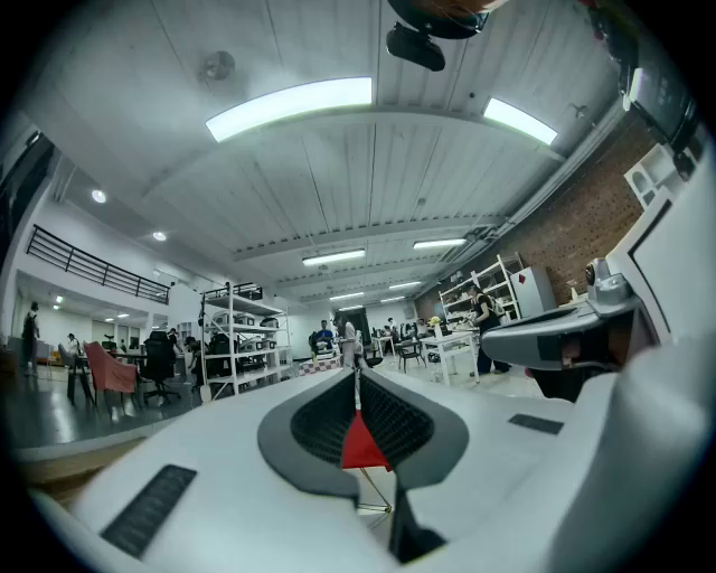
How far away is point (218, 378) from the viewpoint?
2.006m

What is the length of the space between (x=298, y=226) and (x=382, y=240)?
6.090 feet

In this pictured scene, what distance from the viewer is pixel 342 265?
15.428 ft

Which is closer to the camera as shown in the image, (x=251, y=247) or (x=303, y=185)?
(x=303, y=185)

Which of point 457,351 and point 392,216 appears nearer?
point 457,351

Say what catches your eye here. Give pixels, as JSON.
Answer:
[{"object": "tablecloth", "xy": [364, 443]}]

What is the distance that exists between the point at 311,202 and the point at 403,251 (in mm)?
2850

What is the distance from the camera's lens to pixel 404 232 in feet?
10.241

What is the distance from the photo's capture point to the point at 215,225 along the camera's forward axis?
215.5 centimetres

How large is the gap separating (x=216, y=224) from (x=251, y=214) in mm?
647

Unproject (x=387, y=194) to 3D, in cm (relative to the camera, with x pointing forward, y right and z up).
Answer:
(240.6, 45.1, 141.4)

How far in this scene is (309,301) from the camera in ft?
18.918

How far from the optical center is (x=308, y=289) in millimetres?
5600

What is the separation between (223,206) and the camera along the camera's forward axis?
6.205 feet

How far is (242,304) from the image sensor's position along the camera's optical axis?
2.624 metres

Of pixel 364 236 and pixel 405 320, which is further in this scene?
pixel 405 320

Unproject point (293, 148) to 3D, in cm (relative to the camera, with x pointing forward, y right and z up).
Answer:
(147.1, -70.4, 149.4)

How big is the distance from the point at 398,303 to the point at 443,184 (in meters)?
4.682
